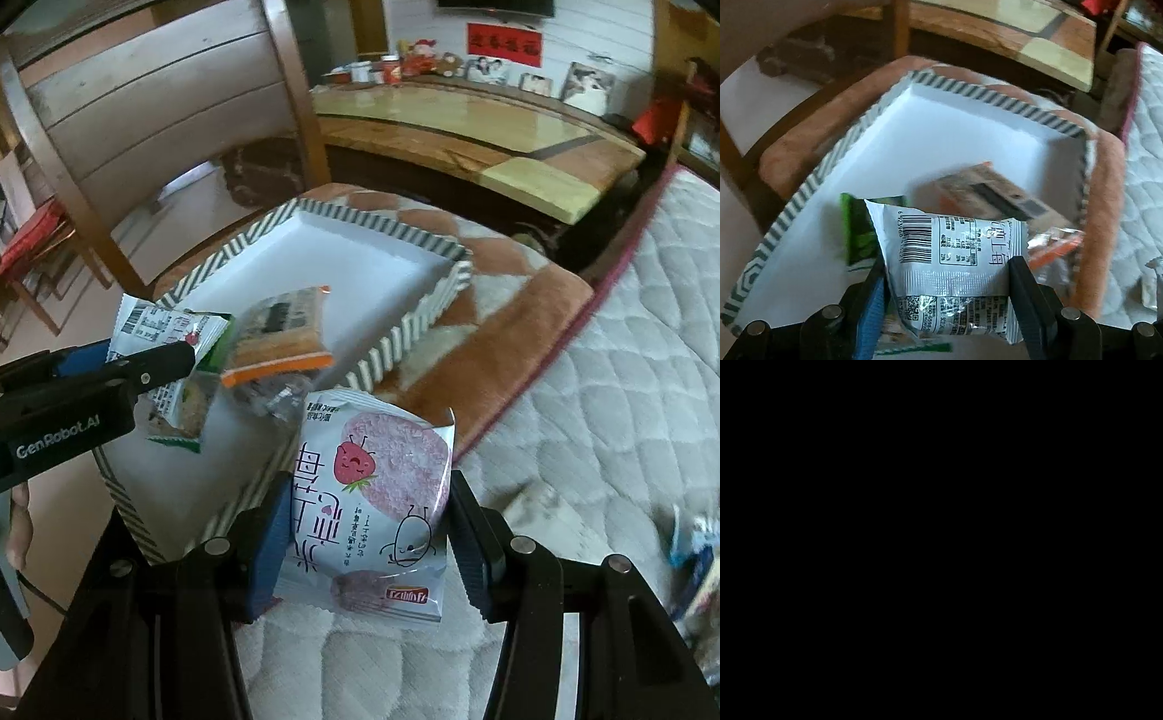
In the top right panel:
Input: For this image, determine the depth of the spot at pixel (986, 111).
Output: It's about 30.7 cm away.
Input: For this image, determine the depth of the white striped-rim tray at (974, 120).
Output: It's about 31.0 cm away.
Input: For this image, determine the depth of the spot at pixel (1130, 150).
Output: It's about 37.9 cm away.
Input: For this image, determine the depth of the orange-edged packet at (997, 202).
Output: It's about 19.3 cm away.
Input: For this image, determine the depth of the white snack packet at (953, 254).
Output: It's about 10.7 cm away.
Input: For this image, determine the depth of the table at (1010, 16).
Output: It's about 66.5 cm away.
